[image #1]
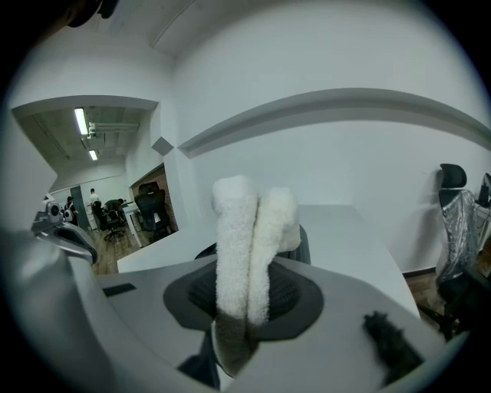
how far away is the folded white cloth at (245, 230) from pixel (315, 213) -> around 0.702 m
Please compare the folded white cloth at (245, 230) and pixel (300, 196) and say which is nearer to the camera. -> the folded white cloth at (245, 230)
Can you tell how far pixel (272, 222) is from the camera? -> around 0.083 m
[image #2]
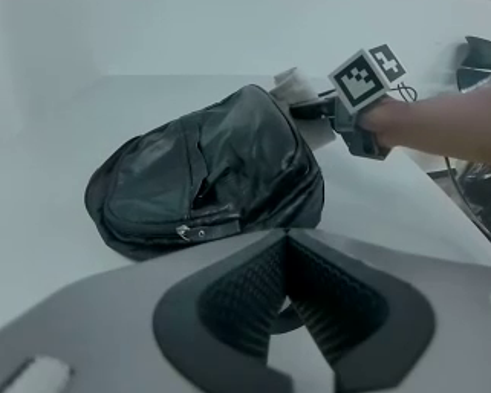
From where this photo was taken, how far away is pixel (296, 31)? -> around 0.763 m
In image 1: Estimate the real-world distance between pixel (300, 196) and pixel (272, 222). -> around 0.852 m
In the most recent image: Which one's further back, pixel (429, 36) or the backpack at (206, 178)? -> pixel (429, 36)
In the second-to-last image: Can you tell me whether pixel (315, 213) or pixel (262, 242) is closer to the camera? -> pixel (262, 242)
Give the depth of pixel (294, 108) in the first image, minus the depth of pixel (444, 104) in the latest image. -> 0.498 m
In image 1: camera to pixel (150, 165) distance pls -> around 1.917 m
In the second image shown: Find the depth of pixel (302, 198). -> around 0.238 m
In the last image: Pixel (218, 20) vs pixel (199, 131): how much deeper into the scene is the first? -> around 0.362 m
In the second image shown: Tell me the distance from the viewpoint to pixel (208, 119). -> around 0.377 m
